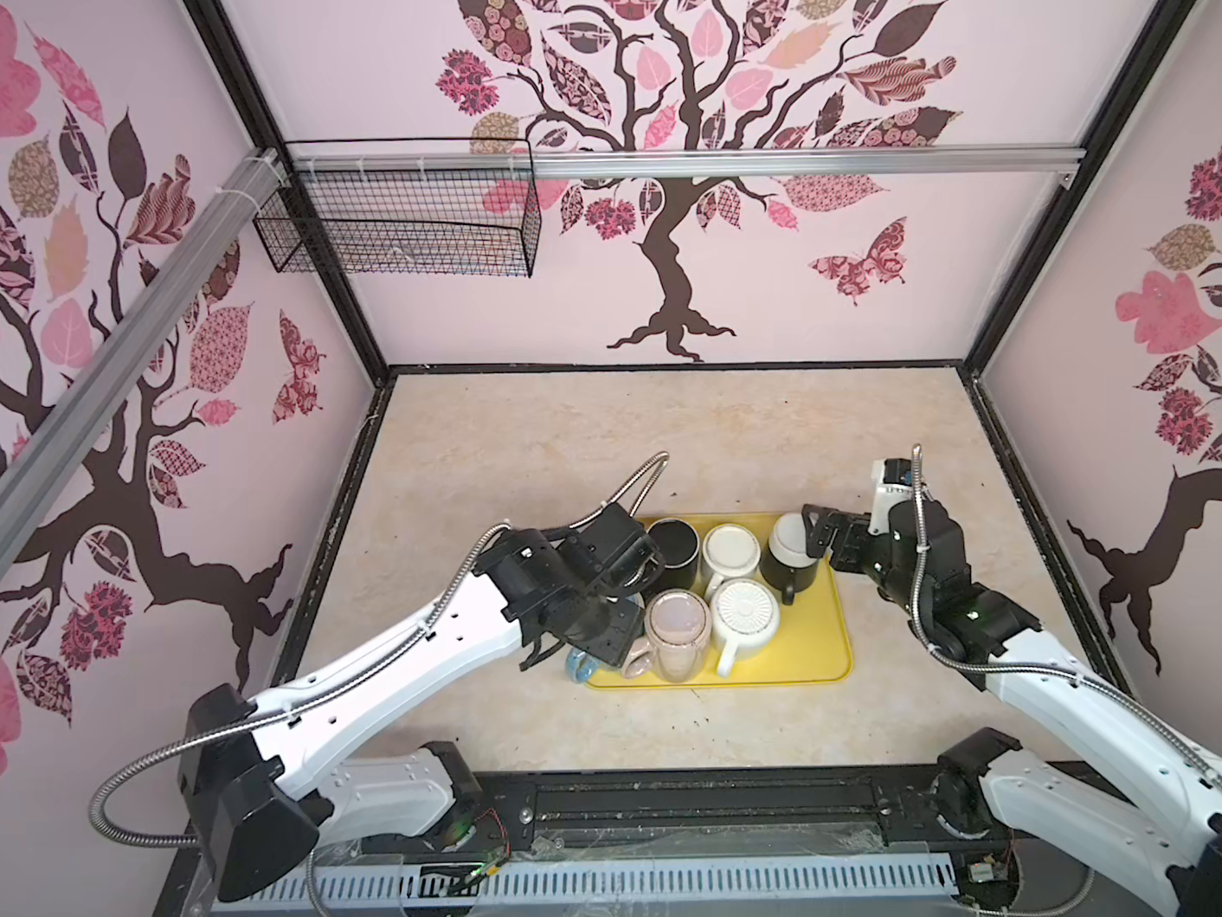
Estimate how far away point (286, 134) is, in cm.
91.3
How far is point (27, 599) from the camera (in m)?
0.566
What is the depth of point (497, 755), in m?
0.799
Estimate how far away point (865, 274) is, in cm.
115.2
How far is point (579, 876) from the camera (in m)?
0.718
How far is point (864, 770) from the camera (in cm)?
79.2
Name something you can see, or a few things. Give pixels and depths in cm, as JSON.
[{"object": "white slotted cable duct", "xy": [592, 880], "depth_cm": 71.6}, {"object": "black wire basket", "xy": [337, 204], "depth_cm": 96.6}]
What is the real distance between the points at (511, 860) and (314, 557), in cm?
57.2
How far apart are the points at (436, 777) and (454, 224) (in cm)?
64.3
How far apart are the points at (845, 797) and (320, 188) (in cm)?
111.4
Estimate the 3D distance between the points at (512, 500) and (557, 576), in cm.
55.3
